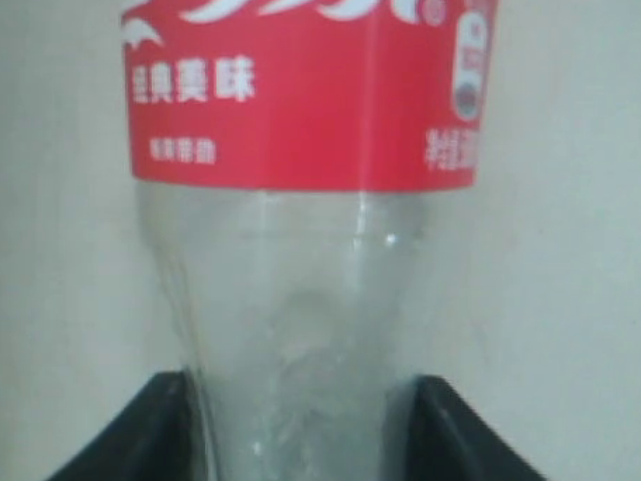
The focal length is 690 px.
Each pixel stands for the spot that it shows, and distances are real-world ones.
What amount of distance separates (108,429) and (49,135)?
0.09 metres

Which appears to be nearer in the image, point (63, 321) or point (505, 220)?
point (505, 220)

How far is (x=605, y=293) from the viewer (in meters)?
0.14

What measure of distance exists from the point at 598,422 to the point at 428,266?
0.156 ft

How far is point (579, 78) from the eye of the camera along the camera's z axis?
13.7 centimetres

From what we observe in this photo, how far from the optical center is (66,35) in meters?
0.15

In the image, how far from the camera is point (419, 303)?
149mm

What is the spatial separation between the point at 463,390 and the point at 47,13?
124 mm

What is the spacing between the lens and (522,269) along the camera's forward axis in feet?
0.47

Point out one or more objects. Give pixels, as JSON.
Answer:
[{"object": "clear bottle", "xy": [294, 345]}]

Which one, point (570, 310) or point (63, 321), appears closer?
point (570, 310)

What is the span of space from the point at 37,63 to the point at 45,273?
49 mm

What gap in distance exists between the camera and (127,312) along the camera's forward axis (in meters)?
0.16

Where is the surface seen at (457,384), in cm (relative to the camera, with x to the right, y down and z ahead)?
(3.0, 3.1, 15.1)

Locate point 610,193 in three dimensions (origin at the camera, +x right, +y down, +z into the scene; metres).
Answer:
(0.057, -0.009, 0.140)

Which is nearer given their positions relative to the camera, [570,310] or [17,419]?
[570,310]

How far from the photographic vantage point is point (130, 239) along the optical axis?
0.16 metres

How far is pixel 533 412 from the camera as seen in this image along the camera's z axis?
0.489 feet
